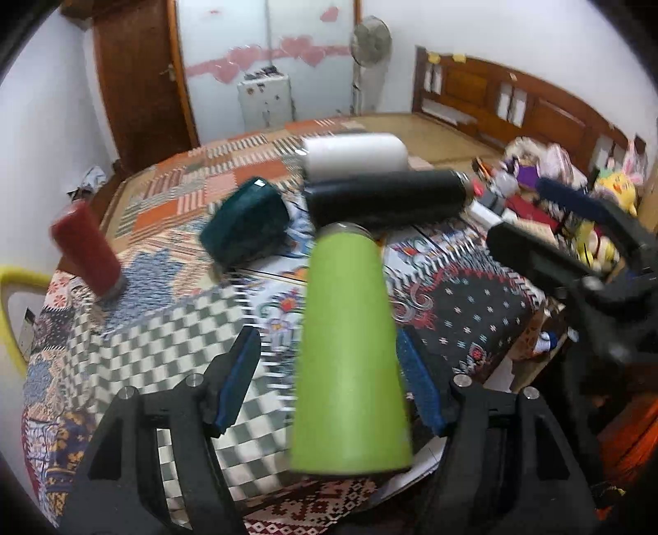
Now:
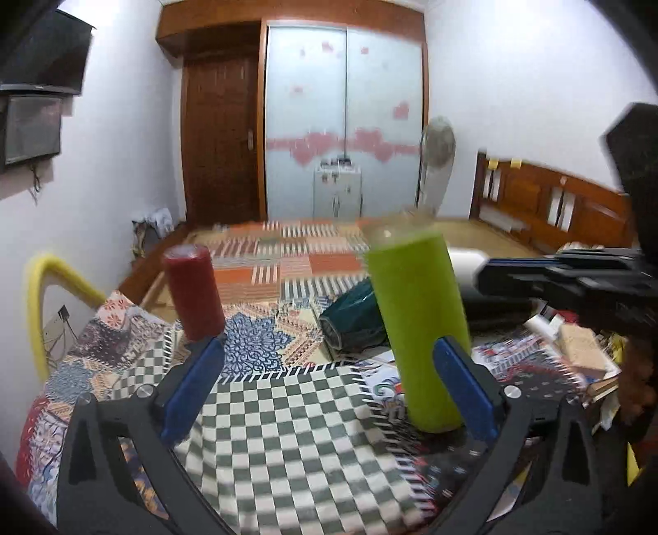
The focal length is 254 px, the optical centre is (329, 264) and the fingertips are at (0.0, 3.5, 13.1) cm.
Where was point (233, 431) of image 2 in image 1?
[132, 381]
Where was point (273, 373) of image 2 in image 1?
[163, 308]
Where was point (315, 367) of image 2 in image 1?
[200, 293]
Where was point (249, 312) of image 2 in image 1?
[148, 248]
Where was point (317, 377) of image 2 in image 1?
[201, 305]
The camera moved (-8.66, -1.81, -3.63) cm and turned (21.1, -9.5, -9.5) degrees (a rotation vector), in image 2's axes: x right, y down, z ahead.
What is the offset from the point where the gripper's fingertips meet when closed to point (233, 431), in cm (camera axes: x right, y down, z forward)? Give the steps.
Match in image 1: (132, 381)
Lens distortion: too large to triangulate
Depth ≈ 18.1 cm
Right of the camera ≈ -8.8 cm
Down from the camera ≈ 15.2 cm
From the fingertips = (right, down, depth) - fingertips = (-8.8, 15.2, 18.1) - (0.0, 3.5, 13.1) = (-8.8, 11.7, 5.0) cm
Would the fingertips close on that exact spot? no
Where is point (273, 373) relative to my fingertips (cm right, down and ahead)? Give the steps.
Match in image 1: (163, 308)
Lens distortion: too large to triangulate
Depth ≈ 25.5 cm
Right of the camera ≈ -6.2 cm
Down from the camera ≈ 11.9 cm
From the fingertips = (right, down, depth) - fingertips = (-6.2, 11.9, 25.5) - (0.0, 3.5, 13.1) = (-6.2, 8.4, 12.4) cm
Would the fingertips close on that exact spot? no
